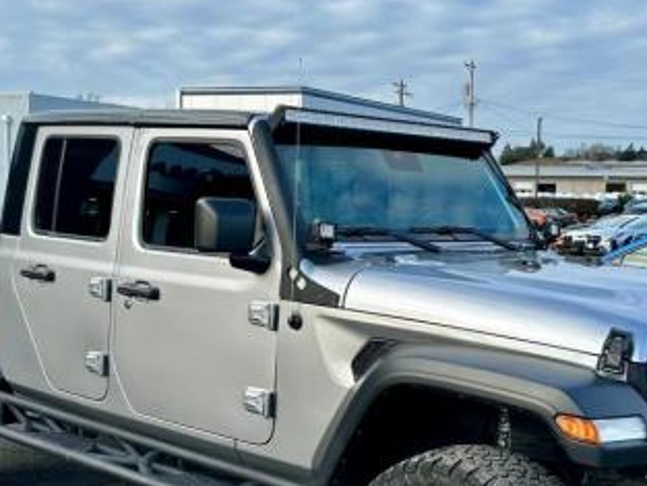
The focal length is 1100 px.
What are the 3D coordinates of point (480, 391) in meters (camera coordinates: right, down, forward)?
(0.47, 0.45, 3.27)

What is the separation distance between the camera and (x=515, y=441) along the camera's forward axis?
363 centimetres

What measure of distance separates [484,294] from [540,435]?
501 mm

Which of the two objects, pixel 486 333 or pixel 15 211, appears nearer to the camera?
pixel 486 333

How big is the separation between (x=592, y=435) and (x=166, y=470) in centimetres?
210

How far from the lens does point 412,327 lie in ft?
11.8

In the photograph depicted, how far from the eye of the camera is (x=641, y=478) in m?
3.30

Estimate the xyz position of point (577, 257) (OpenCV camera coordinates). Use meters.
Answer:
(1.25, 0.07, 5.38)

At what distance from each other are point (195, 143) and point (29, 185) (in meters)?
1.24

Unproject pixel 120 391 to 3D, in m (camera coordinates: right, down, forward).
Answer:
(-0.85, 0.63, 4.66)

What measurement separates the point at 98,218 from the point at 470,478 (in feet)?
7.72

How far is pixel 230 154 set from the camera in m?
4.32

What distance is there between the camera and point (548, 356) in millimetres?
3297

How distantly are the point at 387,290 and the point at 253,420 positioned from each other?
77cm

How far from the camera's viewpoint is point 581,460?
303 cm

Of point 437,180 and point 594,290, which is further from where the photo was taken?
point 437,180

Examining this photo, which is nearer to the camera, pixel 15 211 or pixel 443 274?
pixel 443 274

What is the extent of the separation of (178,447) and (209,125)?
1.29 metres

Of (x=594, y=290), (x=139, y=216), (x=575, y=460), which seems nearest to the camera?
(x=575, y=460)

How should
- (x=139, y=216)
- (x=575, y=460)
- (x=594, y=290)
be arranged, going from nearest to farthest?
(x=575, y=460)
(x=594, y=290)
(x=139, y=216)

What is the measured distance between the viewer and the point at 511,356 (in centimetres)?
336

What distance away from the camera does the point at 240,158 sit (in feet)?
14.0

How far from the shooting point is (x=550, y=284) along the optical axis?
384cm
